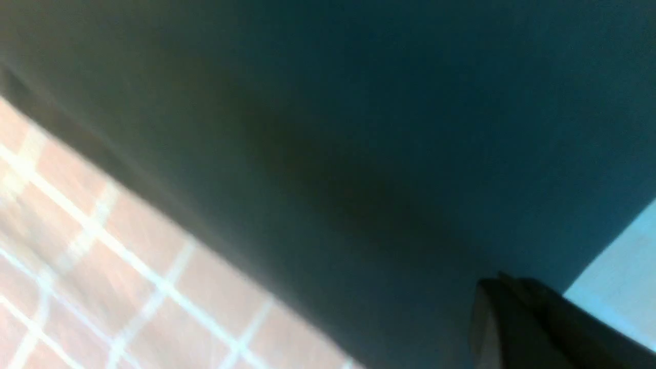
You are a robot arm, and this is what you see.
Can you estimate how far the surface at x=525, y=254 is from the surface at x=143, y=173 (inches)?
7.2 inches.
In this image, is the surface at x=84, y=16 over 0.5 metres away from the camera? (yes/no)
No.
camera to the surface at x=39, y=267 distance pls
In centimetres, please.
25.1 centimetres.
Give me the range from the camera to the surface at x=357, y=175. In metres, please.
0.205 metres.
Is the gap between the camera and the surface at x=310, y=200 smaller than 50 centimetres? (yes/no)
Yes.
